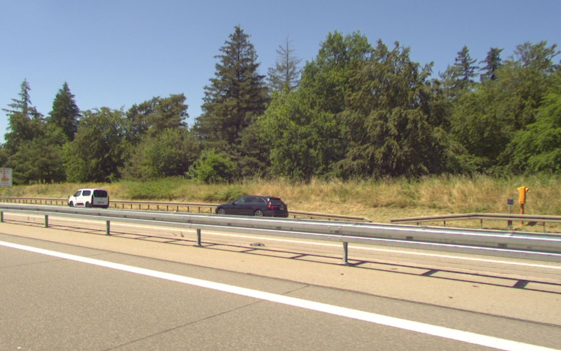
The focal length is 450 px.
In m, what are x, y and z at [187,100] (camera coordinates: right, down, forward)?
(-15.68, -12.10, 74.47)

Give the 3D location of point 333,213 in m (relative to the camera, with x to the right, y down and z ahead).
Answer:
(3.47, 2.54, 31.09)

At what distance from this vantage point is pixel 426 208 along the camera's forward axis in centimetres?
2826

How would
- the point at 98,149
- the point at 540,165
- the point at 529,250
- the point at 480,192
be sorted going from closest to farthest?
the point at 529,250 → the point at 480,192 → the point at 540,165 → the point at 98,149

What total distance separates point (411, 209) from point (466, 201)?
311cm

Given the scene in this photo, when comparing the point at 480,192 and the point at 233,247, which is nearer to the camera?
the point at 233,247

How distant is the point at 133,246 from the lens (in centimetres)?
1095

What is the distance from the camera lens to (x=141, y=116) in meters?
78.1

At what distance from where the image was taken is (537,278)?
24.7 ft

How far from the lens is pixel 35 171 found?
243 feet

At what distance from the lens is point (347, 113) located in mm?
44754

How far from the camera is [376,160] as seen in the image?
43.9 meters

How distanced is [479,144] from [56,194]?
49533 mm

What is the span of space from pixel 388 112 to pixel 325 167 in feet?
25.6

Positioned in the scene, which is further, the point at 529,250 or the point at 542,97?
the point at 542,97

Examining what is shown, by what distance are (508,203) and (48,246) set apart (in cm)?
2079

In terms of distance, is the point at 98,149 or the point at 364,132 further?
the point at 98,149

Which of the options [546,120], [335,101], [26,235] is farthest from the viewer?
[335,101]

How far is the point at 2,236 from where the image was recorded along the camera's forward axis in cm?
1291

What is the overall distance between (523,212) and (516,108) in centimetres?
1934

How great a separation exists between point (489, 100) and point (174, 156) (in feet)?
119

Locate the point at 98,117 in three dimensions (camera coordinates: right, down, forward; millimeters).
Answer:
(-32007, -9830, 76825)

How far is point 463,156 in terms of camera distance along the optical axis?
41.2 meters
